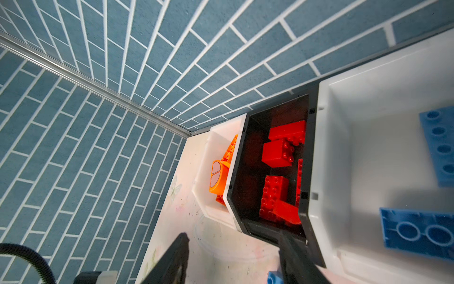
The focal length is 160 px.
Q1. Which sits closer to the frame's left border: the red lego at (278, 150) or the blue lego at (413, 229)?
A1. The red lego

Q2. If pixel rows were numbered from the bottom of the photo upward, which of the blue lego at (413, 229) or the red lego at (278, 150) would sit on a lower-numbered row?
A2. The blue lego

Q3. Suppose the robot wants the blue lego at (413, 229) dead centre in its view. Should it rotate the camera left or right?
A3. Right

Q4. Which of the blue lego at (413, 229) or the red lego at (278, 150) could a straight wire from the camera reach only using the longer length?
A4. The red lego

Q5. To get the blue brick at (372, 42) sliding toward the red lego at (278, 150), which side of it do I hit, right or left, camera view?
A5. Right

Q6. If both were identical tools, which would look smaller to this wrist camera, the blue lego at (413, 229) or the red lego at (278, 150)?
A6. The red lego

